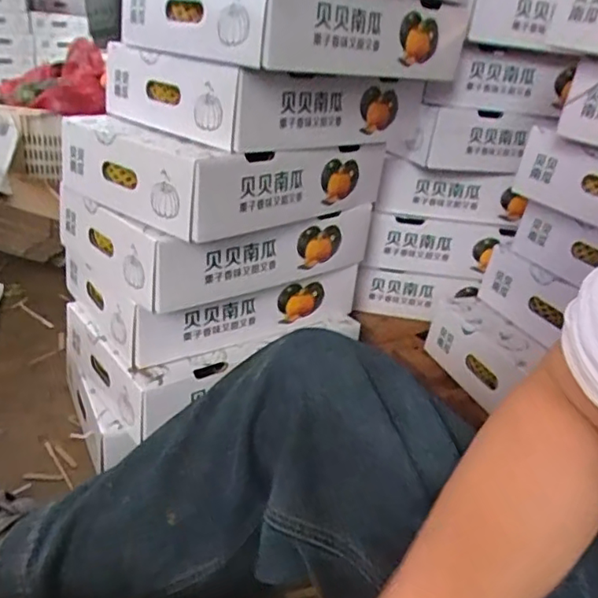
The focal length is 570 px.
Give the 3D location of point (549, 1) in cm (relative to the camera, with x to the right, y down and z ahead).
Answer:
(33.2, -39.4, 75.5)

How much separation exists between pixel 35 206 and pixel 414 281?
31.99 inches

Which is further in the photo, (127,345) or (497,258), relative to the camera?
(497,258)

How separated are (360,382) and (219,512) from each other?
0.168 m

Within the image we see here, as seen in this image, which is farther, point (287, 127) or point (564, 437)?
point (287, 127)

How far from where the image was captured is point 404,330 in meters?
0.929

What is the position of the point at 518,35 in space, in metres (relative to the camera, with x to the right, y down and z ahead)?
(0.296, -0.356, 0.769)

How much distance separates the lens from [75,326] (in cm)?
80.2

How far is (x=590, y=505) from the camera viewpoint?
0.315 meters

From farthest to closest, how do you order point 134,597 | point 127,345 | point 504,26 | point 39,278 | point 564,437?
point 39,278 > point 504,26 > point 127,345 > point 134,597 > point 564,437

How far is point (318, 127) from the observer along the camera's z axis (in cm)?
67.0

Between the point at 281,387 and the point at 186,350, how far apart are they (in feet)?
0.918

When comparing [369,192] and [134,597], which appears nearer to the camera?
[134,597]

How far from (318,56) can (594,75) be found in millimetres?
299

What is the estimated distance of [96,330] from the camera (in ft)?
2.466

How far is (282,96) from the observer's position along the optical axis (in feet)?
2.008

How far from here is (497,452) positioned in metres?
0.324

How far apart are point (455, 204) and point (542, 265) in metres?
0.188

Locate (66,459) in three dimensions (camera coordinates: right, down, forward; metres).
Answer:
(-0.316, 0.218, 0.774)

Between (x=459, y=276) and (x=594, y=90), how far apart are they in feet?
1.193

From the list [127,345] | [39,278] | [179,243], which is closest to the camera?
[179,243]

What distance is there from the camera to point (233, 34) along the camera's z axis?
0.545 meters

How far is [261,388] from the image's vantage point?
0.477 m
